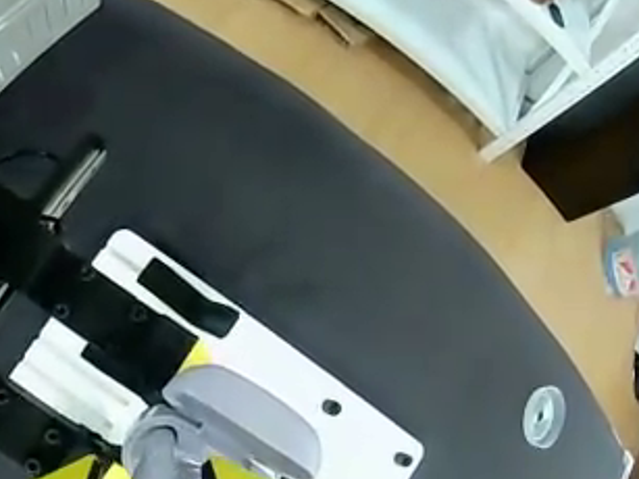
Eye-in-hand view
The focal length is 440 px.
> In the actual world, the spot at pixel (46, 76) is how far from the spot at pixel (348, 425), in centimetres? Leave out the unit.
37.5
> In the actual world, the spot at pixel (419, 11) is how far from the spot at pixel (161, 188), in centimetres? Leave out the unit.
143.7
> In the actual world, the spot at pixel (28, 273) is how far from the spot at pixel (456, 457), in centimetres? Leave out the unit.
36.9
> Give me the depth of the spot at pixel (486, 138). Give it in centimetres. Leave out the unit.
155.6
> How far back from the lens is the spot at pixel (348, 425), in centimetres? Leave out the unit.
31.1
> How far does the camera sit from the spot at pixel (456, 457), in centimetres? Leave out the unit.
34.8
